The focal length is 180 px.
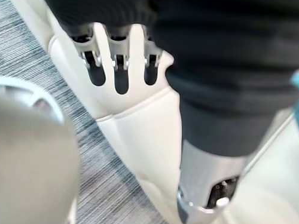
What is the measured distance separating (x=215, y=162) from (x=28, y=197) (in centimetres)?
14.4

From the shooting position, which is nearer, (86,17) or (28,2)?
(86,17)

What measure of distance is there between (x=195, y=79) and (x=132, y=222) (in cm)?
67.0

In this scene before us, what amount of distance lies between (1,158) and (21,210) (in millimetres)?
42

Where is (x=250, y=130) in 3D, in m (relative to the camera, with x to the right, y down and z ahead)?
(0.034, 0.006, 0.062)

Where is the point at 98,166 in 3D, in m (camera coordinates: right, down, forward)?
(-0.166, 0.181, 0.578)

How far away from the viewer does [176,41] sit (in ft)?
0.212

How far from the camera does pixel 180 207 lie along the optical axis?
0.285 feet

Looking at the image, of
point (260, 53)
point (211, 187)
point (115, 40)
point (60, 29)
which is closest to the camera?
point (260, 53)

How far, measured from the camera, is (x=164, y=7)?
0.064 metres

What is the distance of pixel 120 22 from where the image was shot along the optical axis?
7.9 centimetres

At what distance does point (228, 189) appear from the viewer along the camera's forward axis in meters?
0.074

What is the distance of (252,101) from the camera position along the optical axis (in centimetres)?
5.8

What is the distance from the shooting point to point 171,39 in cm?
6.6

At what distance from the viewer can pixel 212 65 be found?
5.9cm

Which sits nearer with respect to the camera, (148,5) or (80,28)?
(148,5)

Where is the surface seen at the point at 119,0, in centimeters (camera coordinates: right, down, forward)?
(-1.1, -4.1, 6.8)

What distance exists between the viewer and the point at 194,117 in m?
0.068

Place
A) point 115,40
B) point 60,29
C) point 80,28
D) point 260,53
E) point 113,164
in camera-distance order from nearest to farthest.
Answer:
point 260,53 → point 80,28 → point 115,40 → point 60,29 → point 113,164

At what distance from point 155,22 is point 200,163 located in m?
0.057

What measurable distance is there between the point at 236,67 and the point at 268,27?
0.47 inches

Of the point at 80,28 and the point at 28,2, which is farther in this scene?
the point at 28,2

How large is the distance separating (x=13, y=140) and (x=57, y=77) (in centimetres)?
46.2
